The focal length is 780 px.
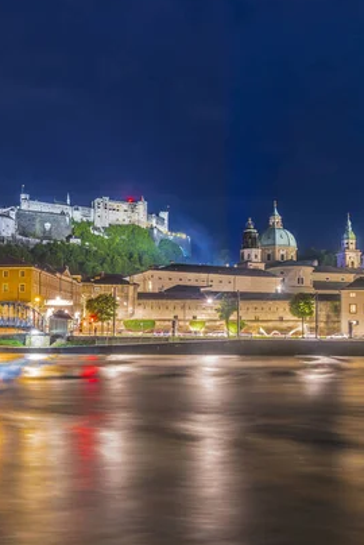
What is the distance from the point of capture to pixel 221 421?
68.8 feet

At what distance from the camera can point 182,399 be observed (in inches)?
1080

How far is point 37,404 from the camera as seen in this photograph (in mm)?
25651

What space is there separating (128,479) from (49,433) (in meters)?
6.44

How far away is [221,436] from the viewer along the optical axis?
17961 millimetres

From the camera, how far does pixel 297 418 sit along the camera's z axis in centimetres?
2147

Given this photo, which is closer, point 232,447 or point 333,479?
point 333,479

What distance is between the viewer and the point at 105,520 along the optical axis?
9497 millimetres

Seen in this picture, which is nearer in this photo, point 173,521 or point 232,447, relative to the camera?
point 173,521

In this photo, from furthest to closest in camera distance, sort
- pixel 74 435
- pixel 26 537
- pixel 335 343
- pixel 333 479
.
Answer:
pixel 335 343 > pixel 74 435 > pixel 333 479 > pixel 26 537

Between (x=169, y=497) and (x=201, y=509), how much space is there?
0.95 m

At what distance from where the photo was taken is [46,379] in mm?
37094

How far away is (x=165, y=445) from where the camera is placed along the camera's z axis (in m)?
16.4

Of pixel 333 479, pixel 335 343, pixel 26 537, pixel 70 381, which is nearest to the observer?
pixel 26 537

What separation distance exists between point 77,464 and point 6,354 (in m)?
53.6

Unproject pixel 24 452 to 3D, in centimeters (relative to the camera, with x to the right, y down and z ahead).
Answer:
(-308, 354, 1530)

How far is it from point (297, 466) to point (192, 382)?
74.1ft

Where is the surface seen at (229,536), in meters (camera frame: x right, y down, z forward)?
(0.54, 2.98, 8.71)

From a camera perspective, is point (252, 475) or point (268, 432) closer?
point (252, 475)

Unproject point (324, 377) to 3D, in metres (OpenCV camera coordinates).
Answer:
(7.36, 5.42, 40.10)

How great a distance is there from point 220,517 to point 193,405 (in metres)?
15.9

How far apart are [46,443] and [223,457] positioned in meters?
4.16

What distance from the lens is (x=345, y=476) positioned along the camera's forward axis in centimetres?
1253
